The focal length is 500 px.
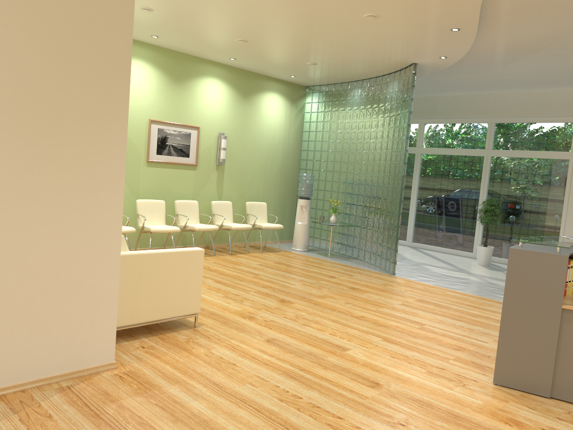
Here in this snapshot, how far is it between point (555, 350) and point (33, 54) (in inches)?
159

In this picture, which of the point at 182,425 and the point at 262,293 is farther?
the point at 262,293

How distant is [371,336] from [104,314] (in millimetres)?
2515

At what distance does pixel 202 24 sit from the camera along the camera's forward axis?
655cm

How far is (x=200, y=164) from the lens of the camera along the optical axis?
8.85m

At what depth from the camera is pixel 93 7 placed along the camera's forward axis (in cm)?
316

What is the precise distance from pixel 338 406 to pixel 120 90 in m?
2.57

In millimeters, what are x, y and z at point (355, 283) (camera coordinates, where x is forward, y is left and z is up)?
(7173, -999, -983)

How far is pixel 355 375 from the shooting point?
3810mm

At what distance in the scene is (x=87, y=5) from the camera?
123 inches

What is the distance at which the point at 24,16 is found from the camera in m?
2.89

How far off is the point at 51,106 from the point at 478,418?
3377mm

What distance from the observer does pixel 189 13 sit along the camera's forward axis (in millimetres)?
6117

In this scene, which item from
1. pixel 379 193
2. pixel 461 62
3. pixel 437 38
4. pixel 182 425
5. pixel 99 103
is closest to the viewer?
pixel 182 425

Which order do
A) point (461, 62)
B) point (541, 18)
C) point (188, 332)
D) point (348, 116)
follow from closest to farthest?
1. point (188, 332)
2. point (541, 18)
3. point (461, 62)
4. point (348, 116)

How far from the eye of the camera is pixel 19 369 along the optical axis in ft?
10.2

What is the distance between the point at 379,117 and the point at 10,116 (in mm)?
6869

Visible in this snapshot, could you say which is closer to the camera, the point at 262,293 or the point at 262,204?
the point at 262,293

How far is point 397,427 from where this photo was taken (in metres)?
3.06

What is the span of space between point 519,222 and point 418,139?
117 inches

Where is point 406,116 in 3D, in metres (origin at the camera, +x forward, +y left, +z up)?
(7.87, -1.90, 1.57)

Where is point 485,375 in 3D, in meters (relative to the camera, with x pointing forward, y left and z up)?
(4.04, -1.62, -1.30)

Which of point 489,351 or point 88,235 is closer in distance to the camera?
point 88,235
